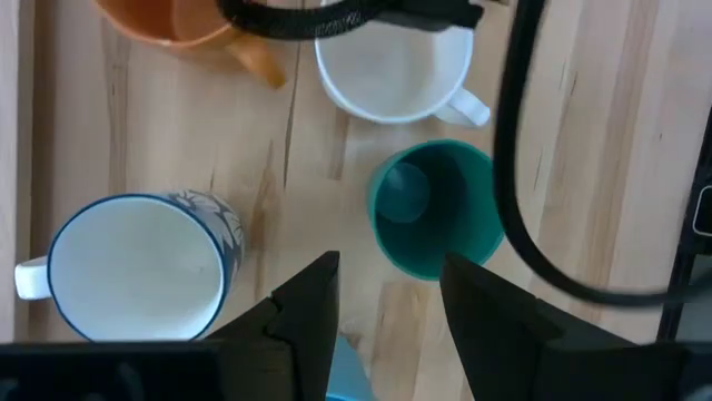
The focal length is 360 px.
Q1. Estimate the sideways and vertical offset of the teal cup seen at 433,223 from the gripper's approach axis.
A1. 1.8 inches to the right, then 2.0 inches down

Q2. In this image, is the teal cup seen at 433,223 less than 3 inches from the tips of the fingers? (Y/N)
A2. N

